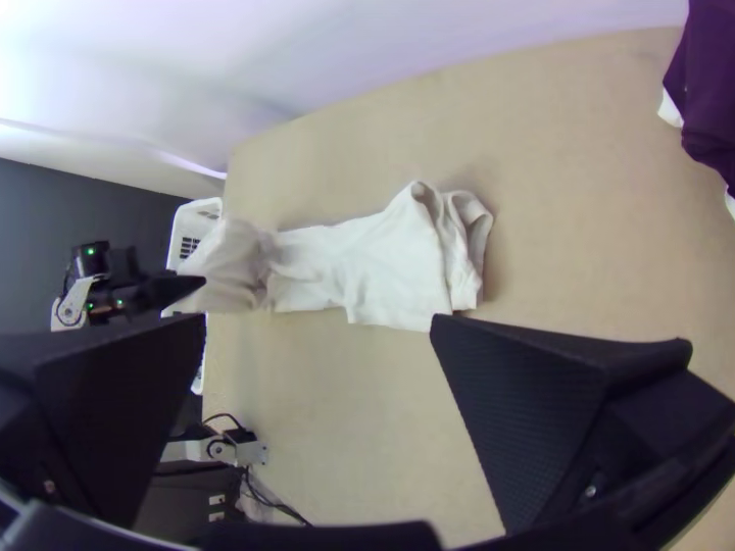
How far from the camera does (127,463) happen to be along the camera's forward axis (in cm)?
5.6

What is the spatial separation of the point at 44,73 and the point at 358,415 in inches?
37.76

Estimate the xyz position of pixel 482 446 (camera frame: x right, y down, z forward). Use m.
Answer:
(0.031, 0.046, 0.082)

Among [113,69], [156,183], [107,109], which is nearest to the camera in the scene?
[113,69]

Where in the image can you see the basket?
(201, 205)

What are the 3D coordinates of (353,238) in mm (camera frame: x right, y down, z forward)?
(-20, -54, 509)

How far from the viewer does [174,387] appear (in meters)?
0.08

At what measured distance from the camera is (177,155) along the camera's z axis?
1036 millimetres

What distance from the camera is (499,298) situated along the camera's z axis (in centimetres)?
36.5

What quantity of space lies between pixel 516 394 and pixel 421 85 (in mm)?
484

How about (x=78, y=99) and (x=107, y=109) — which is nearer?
(x=78, y=99)

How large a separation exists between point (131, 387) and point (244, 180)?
0.78 m

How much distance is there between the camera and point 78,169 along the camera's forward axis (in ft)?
3.68

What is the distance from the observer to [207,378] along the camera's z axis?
2.671 feet

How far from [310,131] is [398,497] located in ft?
2.06

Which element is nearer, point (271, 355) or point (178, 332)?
point (178, 332)

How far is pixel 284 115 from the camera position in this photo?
0.78 m

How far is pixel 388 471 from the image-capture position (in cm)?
43.5
